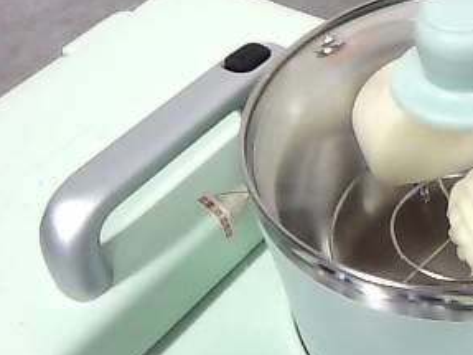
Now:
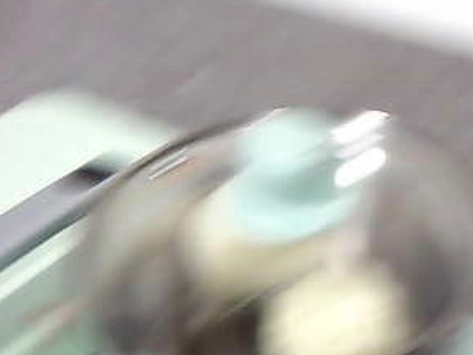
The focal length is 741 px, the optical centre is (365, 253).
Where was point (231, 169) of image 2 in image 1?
[397, 46]
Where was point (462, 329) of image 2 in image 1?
out of view
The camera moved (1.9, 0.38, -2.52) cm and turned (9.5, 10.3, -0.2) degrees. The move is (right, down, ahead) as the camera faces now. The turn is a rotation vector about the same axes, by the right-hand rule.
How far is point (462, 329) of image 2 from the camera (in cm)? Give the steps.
Same point in image 1: out of view, so can't triangulate
Depth ≈ 26.0 cm
